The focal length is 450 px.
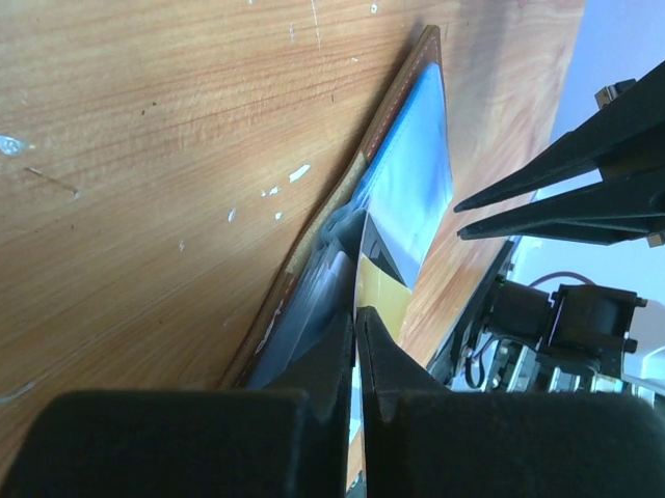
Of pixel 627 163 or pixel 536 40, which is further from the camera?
pixel 536 40

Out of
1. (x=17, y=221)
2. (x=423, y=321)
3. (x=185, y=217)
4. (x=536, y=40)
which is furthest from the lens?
(x=536, y=40)

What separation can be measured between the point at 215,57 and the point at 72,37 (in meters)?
0.028

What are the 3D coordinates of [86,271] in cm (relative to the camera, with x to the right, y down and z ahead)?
(-4.2, 0.4, 7.9)

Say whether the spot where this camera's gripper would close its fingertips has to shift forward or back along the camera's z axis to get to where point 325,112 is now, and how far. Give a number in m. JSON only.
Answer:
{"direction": "back", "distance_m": 0.023}

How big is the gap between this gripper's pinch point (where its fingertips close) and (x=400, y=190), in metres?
0.049

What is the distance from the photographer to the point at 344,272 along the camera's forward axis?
14.4 cm

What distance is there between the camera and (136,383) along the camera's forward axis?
9.6 centimetres

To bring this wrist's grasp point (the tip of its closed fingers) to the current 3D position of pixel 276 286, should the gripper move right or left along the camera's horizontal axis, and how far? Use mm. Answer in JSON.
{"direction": "left", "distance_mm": 24}

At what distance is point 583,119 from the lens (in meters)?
0.630

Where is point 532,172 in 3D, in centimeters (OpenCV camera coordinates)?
(8.3, -3.2, 18.0)

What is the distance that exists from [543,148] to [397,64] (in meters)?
0.514

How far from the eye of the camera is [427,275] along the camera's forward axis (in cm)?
27.0

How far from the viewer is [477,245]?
1.258 ft

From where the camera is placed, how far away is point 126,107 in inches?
2.99

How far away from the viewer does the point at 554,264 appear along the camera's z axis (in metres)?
0.752

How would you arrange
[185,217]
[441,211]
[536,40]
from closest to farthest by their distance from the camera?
[185,217]
[441,211]
[536,40]

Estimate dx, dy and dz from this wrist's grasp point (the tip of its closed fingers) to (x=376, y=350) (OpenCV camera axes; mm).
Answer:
(1, 2, -50)

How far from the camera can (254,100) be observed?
0.101 m

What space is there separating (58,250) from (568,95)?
2.323 feet

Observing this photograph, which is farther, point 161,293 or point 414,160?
point 414,160

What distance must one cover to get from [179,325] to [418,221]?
4.77 inches

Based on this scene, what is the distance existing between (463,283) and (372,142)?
10.27 inches

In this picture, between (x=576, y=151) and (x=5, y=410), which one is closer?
(x=5, y=410)

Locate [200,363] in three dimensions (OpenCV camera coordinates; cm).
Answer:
(-3.2, 2.8, 11.2)

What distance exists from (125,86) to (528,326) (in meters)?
0.456

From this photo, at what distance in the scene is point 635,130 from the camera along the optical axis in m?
0.155
